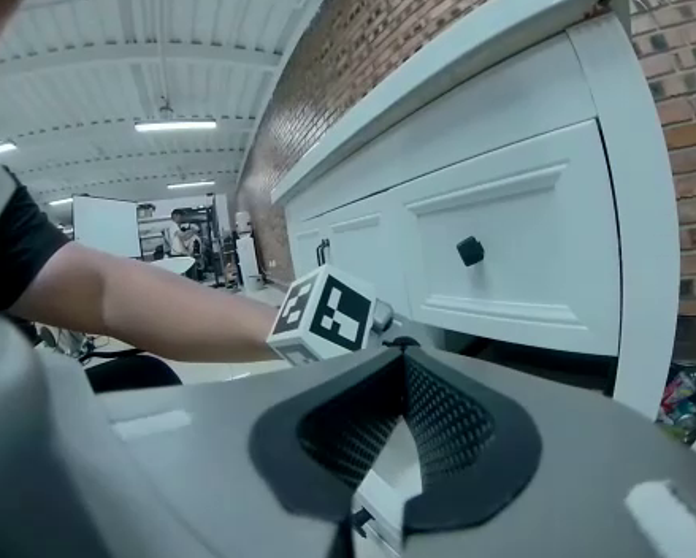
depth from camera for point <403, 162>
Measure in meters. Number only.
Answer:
0.317
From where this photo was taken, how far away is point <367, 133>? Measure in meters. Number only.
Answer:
0.344
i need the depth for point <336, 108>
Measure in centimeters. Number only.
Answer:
127.0
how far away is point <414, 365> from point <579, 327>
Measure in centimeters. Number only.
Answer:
20.1
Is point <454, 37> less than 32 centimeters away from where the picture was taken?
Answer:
Yes.
